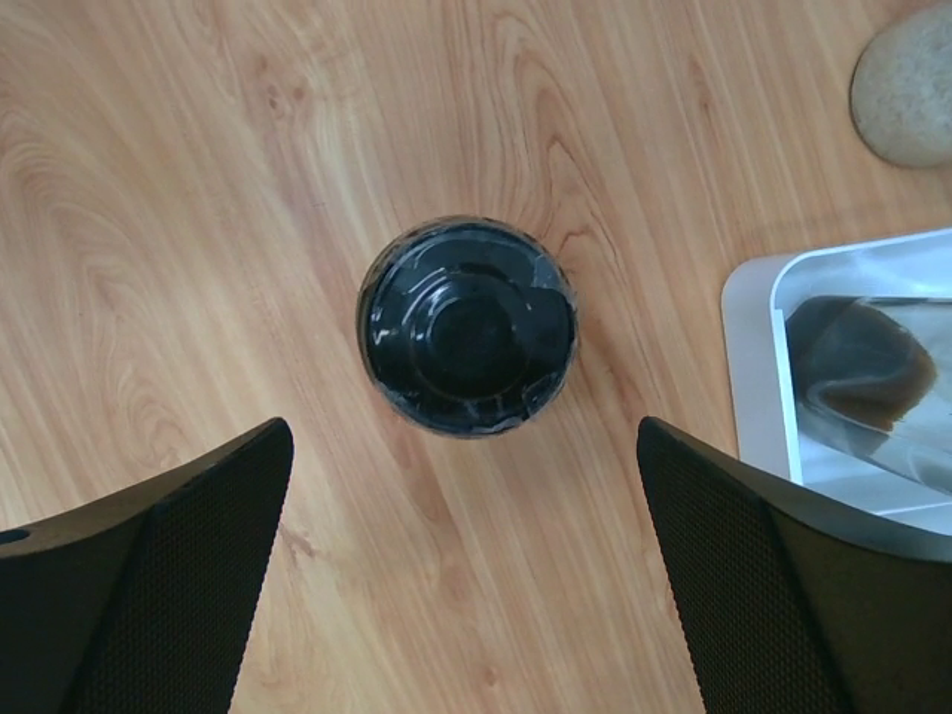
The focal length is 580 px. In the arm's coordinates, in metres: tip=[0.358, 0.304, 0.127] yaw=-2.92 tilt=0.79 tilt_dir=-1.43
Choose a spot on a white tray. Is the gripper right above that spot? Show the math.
White tray: at (911, 267)
Where the gripper would land: (465, 433)
Offset right in the image ≈ 0.209 m
Offset up in the image ≈ 0.049 m
Image right, in the arm's axes = (cos(yaw), sin(yaw)) = (cos(-2.92), sin(-2.92)) = (-0.976, -0.220)
Image up, in the arm's axes = (-sin(yaw), cos(yaw)) = (0.220, -0.976)
Move = offset right * image right + offset up * image up = 0.209 * (-0.976, -0.220) + 0.049 * (0.220, -0.976) = (-0.193, -0.094) m
Target = tip + move = (0.358, 0.304) + (-0.193, -0.094) = (0.165, 0.210) m
Length of the move = sqrt((-0.193)^2 + (-0.094)^2) = 0.215 m
Lined up (within 0.02 m)? 0.215 >= 0.02, so no
